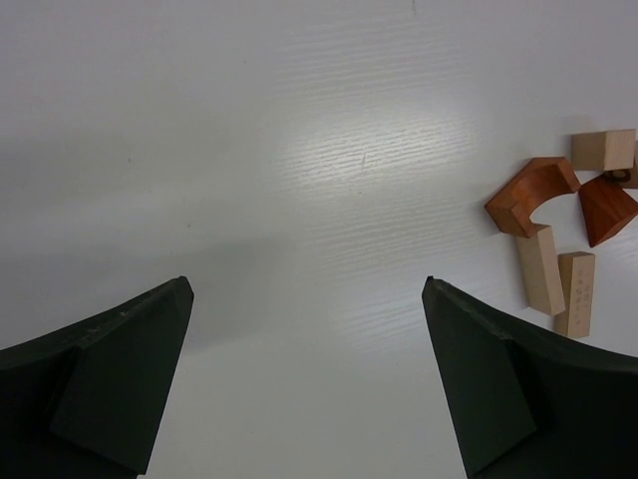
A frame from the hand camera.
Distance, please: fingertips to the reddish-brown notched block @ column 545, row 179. Roughly 24.1cm.
